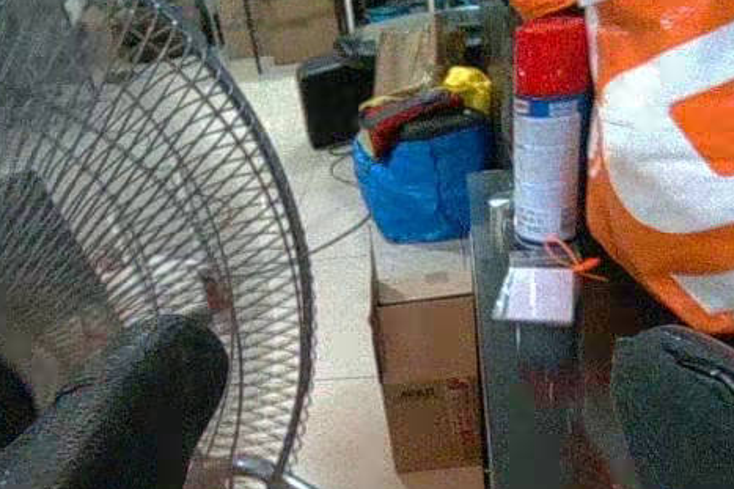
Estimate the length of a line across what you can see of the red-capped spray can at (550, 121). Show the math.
Physical size ~ 18.7 cm
Endpoints: (547, 240), (554, 15)
Size in pixels = sqrt((554 - 547)**2 + (240 - 15)**2) = 225 px
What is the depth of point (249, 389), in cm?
38.9
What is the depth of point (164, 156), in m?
0.306
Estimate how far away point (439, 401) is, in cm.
99.4
